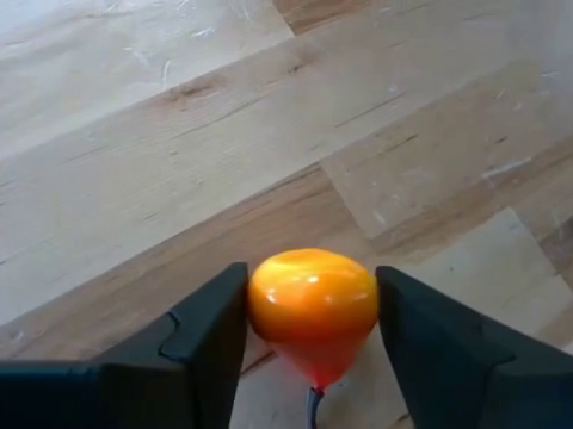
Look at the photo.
<question>Across, is the small orange-red fruit seen at (313, 309) bigger than 1.7 cm?</question>
<answer>Yep.</answer>
